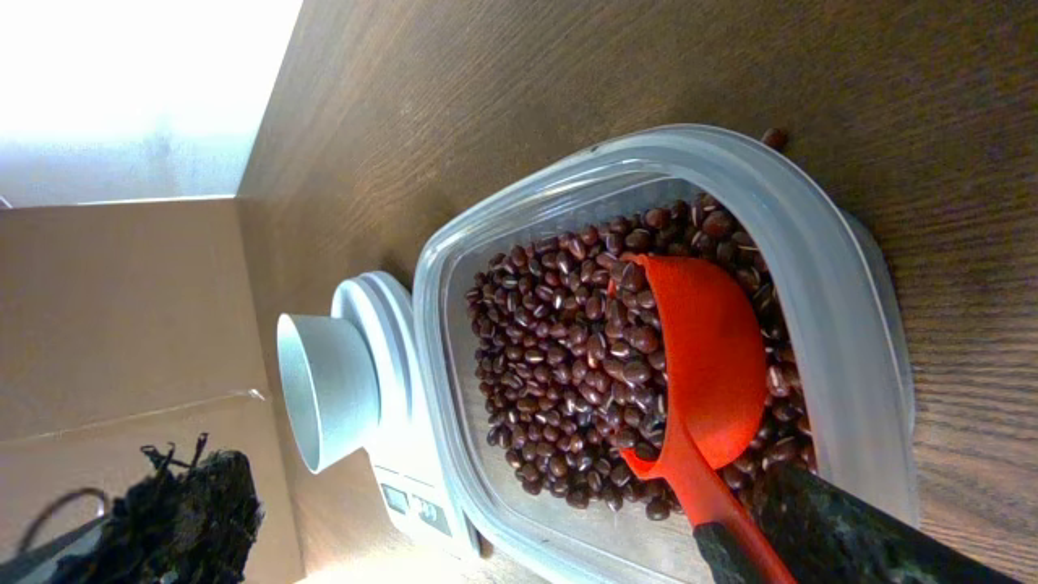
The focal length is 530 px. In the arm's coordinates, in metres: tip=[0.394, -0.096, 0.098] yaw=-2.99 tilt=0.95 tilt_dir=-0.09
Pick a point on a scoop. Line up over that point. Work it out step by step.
Scoop: at (711, 331)
Spot straight below the gripper: (811, 356)
Gap right in the picture ≈ 0.002 m
Gap up in the picture ≈ 0.019 m
Picture right, in the arm's axes = (cos(yaw), sin(yaw)) = (cos(-2.99), sin(-2.99)) = (-0.989, -0.151)
Picture up, in the arm's axes = (-sin(yaw), cos(yaw)) = (0.151, -0.989)
Move = gap right × picture right + gap up × picture up = 0.002 × (-0.989, -0.151) + 0.019 × (0.151, -0.989) = (0.001, -0.019) m
Goal = tip + move = (0.394, -0.096) + (0.001, -0.019) = (0.395, -0.115) m
Distance to move = √(0.001² + (-0.019)²) = 0.019 m
Already lined up (within 0.02 m)? 0.019 < 0.02, so yes
